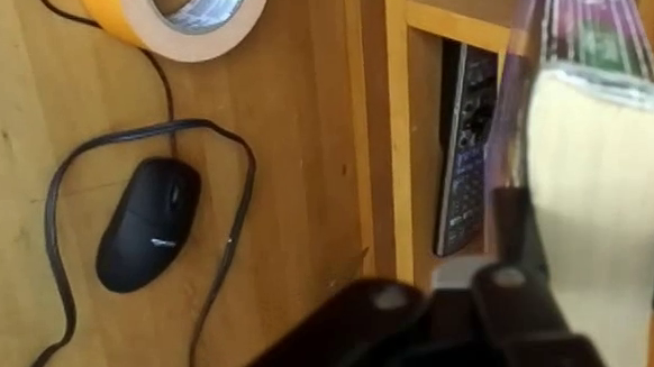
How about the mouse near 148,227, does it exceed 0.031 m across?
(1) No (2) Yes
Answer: (2) Yes
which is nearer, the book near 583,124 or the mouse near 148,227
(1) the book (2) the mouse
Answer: (1) the book
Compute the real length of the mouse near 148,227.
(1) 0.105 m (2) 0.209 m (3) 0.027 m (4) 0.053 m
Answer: (1) 0.105 m
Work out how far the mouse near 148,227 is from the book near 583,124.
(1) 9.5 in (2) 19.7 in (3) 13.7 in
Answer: (2) 19.7 in
